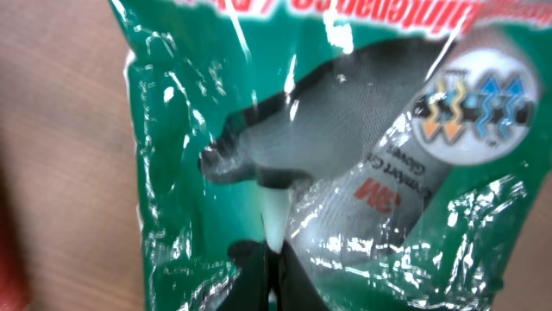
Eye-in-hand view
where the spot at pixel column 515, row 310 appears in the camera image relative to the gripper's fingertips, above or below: below
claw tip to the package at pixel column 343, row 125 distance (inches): 2
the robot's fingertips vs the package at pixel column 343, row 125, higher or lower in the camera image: lower
